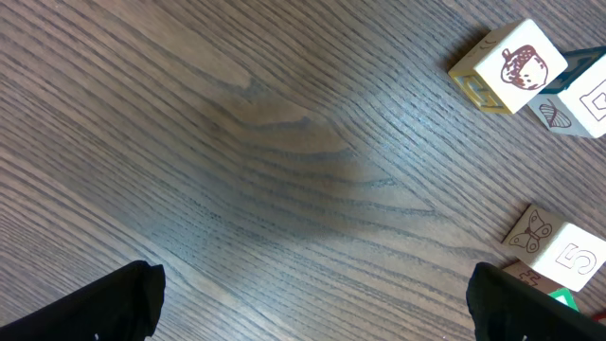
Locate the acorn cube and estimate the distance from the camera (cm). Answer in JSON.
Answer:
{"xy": [507, 66], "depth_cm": 13.8}

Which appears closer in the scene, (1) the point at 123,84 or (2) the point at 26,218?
(1) the point at 123,84

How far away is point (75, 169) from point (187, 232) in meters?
0.078

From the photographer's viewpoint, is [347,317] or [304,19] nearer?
[304,19]

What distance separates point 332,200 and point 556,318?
13.1cm

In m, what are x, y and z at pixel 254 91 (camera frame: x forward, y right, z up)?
(0.174, -0.028, 0.045)

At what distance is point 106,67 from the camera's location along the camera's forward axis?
17.2cm

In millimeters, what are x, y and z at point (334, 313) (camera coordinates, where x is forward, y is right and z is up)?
(205, 21, -95)

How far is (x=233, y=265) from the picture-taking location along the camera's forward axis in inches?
7.84

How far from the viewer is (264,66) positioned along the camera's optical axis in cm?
17.1

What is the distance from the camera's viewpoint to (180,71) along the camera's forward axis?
0.172 meters

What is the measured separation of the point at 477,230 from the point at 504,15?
4.84 inches

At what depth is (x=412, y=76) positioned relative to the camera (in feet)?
0.558

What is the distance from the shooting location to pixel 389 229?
0.626 ft

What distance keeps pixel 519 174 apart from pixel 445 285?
8.3 cm

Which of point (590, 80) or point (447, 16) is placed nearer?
point (590, 80)

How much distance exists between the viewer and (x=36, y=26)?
16.8cm

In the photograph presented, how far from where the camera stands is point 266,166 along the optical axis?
0.602ft
